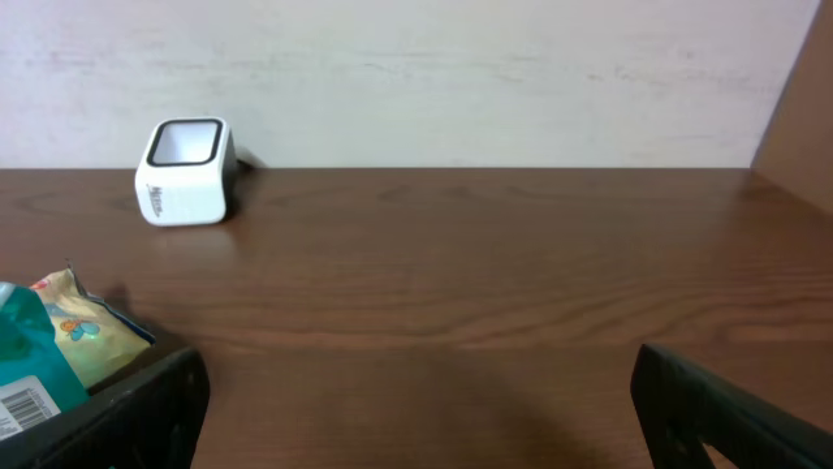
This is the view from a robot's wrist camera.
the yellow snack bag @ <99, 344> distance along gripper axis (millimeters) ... 125
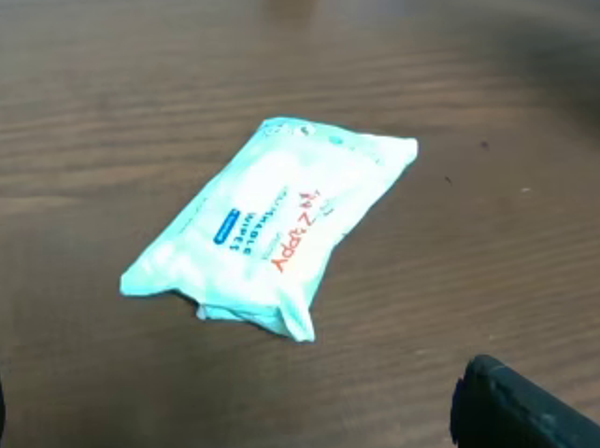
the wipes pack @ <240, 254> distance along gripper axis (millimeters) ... 135
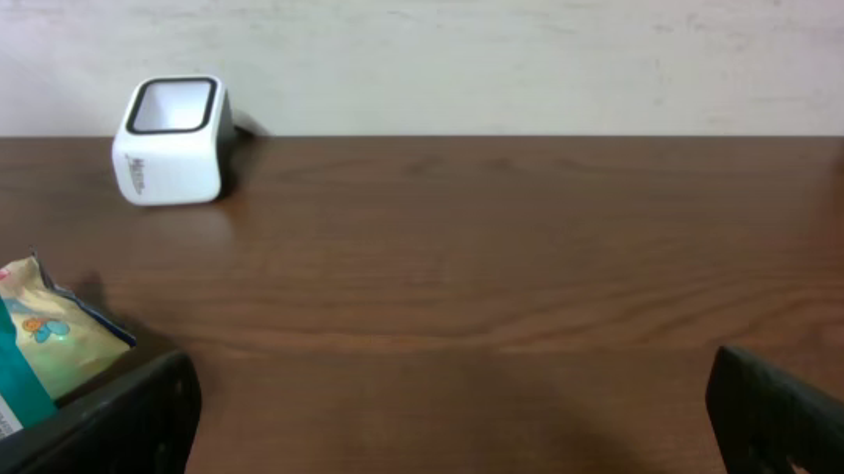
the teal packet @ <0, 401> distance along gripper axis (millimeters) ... 66
